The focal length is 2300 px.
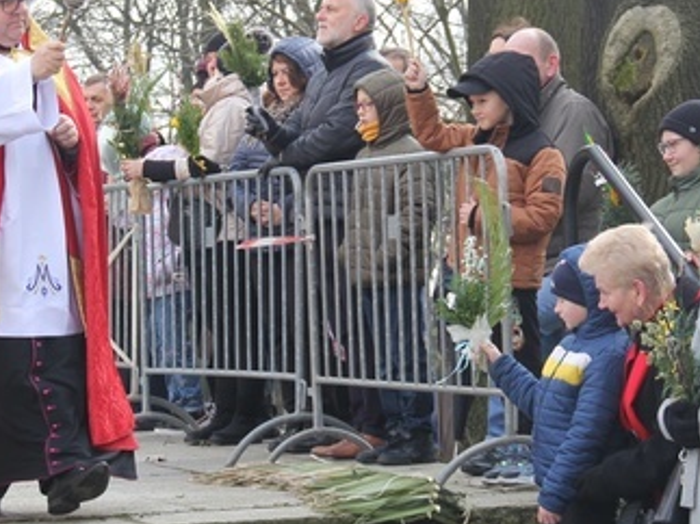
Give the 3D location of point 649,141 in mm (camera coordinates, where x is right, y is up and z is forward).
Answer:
(1517, 611, 11661)

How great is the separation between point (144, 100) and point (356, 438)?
79.6 inches

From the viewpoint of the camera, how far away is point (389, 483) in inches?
316

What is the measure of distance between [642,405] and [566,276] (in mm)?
528

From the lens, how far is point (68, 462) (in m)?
7.99

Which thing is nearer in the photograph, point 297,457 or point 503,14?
point 297,457

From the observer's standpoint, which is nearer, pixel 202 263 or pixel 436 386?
pixel 436 386

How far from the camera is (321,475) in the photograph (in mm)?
8437

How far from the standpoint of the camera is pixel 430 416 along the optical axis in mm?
9714

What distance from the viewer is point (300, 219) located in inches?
399

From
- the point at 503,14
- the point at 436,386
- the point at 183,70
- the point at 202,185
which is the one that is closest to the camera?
the point at 436,386

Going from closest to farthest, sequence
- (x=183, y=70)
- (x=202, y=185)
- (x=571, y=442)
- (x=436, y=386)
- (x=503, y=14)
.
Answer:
(x=571, y=442), (x=436, y=386), (x=202, y=185), (x=503, y=14), (x=183, y=70)

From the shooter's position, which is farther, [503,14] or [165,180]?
[503,14]

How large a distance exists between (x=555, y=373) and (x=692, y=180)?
133cm

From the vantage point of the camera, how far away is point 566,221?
9053 mm

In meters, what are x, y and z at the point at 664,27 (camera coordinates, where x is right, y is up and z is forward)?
(1.62, 1.21, 11.85)

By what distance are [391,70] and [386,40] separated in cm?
1472

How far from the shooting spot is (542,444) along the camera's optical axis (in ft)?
23.7

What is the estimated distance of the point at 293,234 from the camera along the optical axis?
10360 millimetres

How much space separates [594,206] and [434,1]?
49.1 feet

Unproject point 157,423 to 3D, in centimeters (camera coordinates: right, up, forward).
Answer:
(-100, -84, 1200)

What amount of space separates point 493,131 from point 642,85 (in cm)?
292

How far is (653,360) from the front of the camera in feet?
21.6
